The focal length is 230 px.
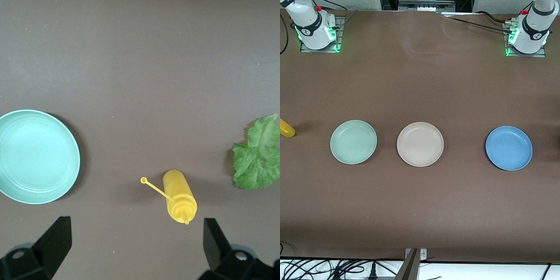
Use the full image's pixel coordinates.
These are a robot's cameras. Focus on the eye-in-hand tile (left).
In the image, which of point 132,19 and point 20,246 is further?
point 20,246

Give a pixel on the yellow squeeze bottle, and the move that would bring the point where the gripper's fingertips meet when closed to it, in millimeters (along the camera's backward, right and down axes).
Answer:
(178, 201), offset (-185, 61, 36)

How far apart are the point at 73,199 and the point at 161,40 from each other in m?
0.386

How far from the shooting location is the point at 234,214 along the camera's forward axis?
0.499 m

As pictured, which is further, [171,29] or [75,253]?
[75,253]

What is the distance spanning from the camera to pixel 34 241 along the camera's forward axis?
0.532 meters

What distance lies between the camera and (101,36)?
450mm

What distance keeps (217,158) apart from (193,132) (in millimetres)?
81

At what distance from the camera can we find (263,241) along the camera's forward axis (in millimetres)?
506

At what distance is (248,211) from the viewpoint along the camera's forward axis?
19.54 inches

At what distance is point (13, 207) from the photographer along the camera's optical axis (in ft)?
1.707

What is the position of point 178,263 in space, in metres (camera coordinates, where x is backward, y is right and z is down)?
(-0.525, 0.091, 0.293)

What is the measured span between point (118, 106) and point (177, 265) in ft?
1.292

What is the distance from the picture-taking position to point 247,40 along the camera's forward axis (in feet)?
1.429

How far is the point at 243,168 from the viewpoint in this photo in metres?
0.457

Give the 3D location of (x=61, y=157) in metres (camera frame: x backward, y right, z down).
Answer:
(-0.488, -0.165, 0.036)

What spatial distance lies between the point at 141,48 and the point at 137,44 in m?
0.011
